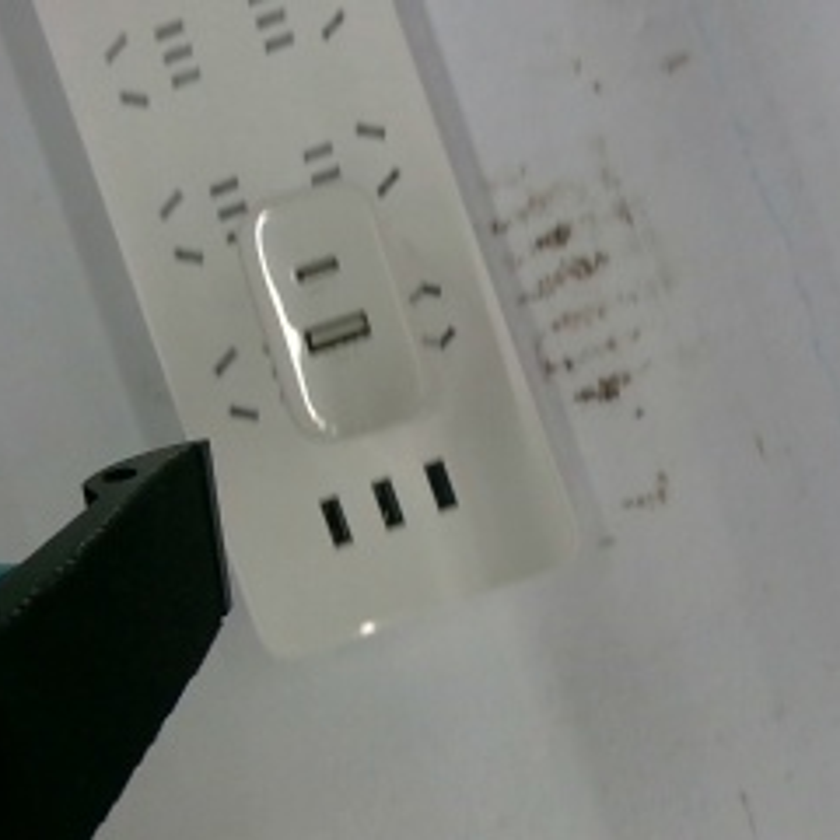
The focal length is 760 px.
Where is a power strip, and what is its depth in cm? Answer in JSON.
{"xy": [250, 110], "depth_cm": 19.1}
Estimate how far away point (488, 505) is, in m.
0.191
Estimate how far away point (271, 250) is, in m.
0.191
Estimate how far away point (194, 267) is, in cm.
19.2
